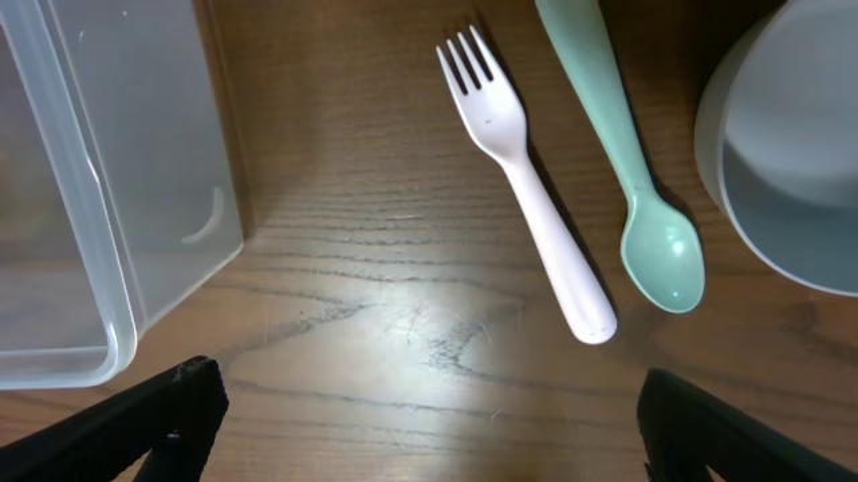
Suppose a light puff of air blows the white fork @ (487, 102) slightly toward the camera's right. Do the white fork @ (487, 102) and the mint green spoon @ (660, 247) end up further apart or closer together?
closer together
Scrolling through this picture from its upper end, which of the white fork @ (487, 102) or the mint green spoon @ (660, 247) do you come across first?
the white fork
If this photo were printed on clear film and viewed from the front, would the mint green spoon @ (660, 247) be on the left or right of the white fork @ (487, 102)?
right
To blur out the part of the container @ (111, 243) for privacy, which half of the image can stay sharp, right or left?
right
